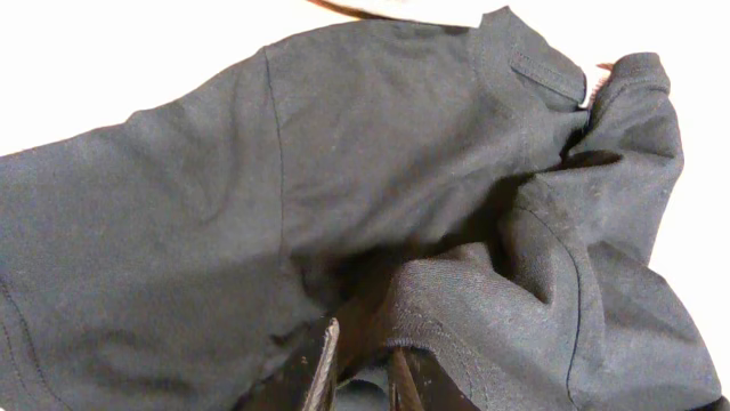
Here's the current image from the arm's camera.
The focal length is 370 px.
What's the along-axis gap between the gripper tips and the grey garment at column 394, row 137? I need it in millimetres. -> Around 146 mm forward.
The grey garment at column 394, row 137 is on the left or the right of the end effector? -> Right!
